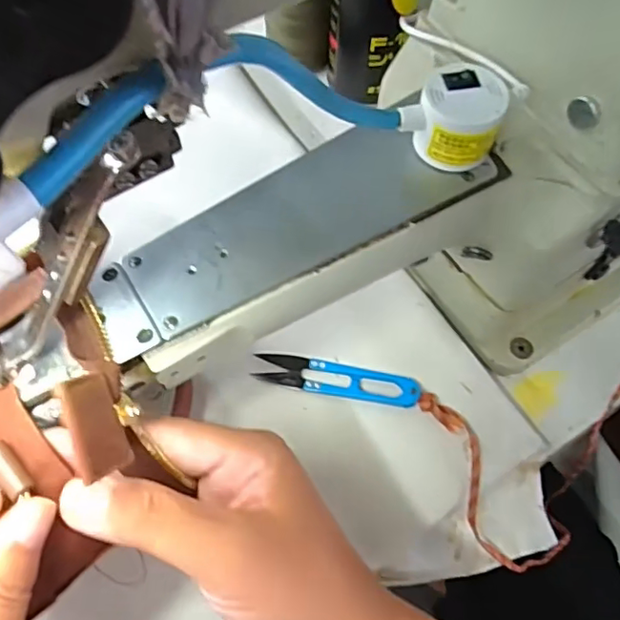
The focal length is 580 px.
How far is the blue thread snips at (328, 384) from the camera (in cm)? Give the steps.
Opposite edges: (252, 374), (419, 401)
Physical size ≈ 10.5 cm
Size in pixels = √((419 − 252)² + (401 − 374)²) = 169 px
Depth = focal length × physical size ÷ size in pixels = 580 × 10.5 ÷ 169 = 36.0 cm
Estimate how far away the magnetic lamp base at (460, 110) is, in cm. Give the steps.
Opposite edges: (497, 76), (419, 157)
Physical size ≈ 5.1 cm
Size in pixels = √((497 − 419)² + (157 − 76)²) = 112 px
Depth = focal length × physical size ÷ size in pixels = 580 × 5.1 ÷ 112 = 26.4 cm
